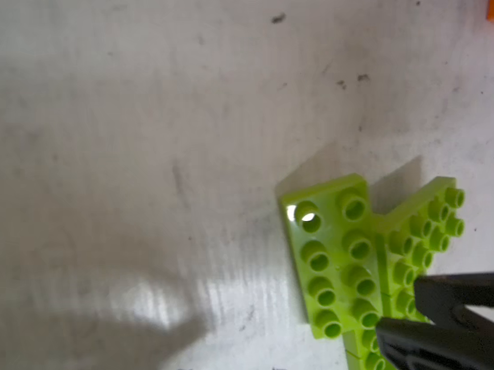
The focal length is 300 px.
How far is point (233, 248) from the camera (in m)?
0.110
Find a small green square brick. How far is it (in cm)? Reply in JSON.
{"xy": [327, 213], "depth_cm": 11.7}
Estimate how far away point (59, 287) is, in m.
0.082
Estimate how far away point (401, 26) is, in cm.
13.9
